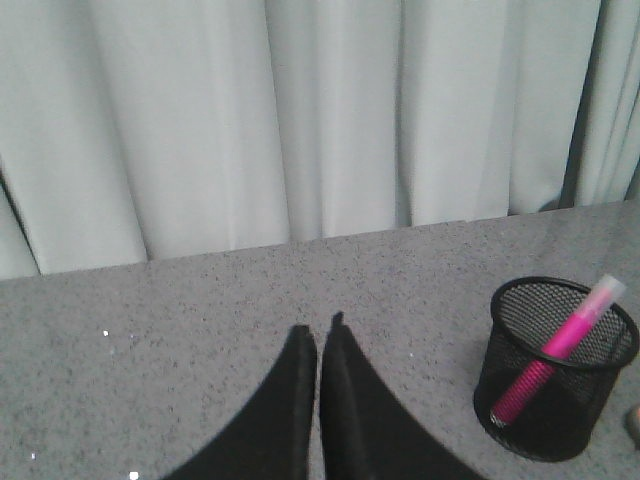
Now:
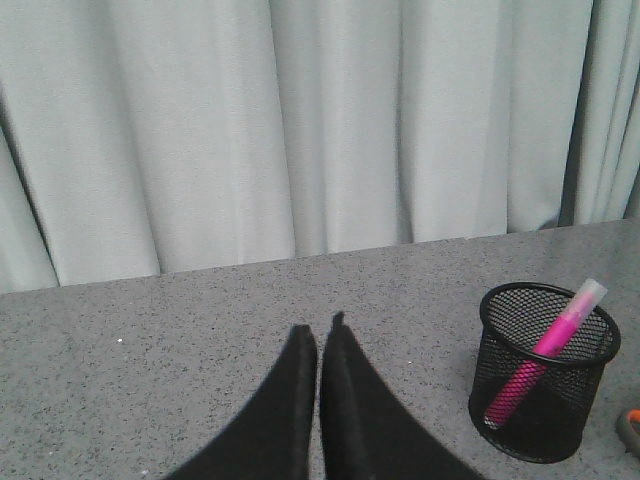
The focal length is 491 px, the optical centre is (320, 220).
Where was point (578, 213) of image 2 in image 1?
[580, 194]
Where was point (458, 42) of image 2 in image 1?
[463, 14]
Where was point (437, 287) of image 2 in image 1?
[437, 274]
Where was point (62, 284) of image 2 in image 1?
[43, 272]
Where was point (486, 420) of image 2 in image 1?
[493, 418]
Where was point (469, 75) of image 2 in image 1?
[474, 50]
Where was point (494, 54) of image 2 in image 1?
[501, 28]
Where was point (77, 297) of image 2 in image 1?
[60, 286]
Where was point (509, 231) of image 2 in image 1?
[510, 213]
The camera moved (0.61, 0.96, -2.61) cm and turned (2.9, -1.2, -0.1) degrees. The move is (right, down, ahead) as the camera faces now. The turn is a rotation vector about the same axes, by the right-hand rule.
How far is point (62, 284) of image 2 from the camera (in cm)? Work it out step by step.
Same point in image 1: (43, 272)
Lens distortion: small
Without the rotation = (43, 272) rotated by (-2.9, 1.2, 0.1) degrees = (55, 296)
Disparity in y = 296 - 284 = 12 px
Pixels from centre = 296 - 220 = 76 px
Depth = (focal length * move down - pixels from centre * move ahead) / disparity = (491 * 0.96 - 76 * (-2.61)) / 12 = (471.36 - (-198.36)) / 12 = 669.72 / 12 = 55.8 cm
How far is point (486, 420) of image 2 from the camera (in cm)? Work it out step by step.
Same point in image 1: (493, 418)
Lens distortion: small
Without the rotation = (493, 418) rotated by (-2.9, 1.2, 0.1) degrees = (508, 450)
Disparity in y = 450 - 420 = 30 px
Pixels from centre = 450 - 220 = 230 px
Depth = (focal length * move down - pixels from centre * move ahead) / disparity = (491 * 0.96 - 230 * (-2.61)) / 30 = (471.36 - (-600.3)) / 30 = 1071.66 / 30 = 35.7 cm
